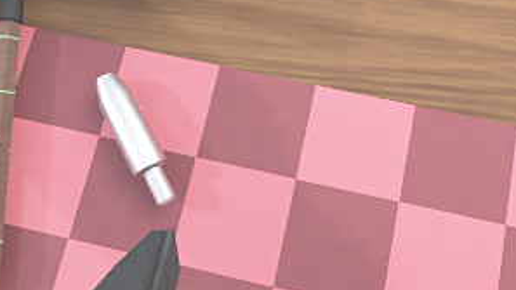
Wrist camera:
The plug lies ahead of the gripper tips, along the gripper axis, by 4.6 centimeters.
To center pixel (431,80) on the tool axis, the gripper moves 2.6 centimeters right and 0.4 centimeters up.
Relative to the gripper, the plug is on the left.
Along where the gripper points, the separation between its tips and pixel (431,80) is 6.5 centimeters.
